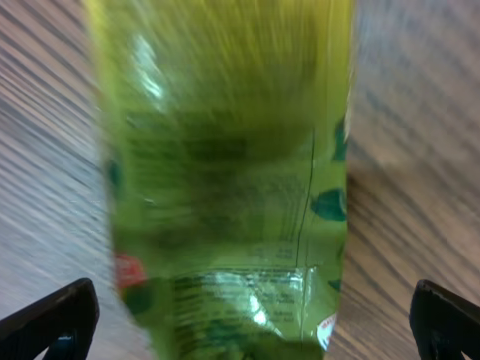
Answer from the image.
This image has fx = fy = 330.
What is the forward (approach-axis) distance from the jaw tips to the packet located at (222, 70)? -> ~1.2 in
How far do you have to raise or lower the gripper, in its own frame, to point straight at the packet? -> Up 2.4 in
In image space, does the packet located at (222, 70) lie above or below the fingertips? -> Above
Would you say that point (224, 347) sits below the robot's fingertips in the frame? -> Yes
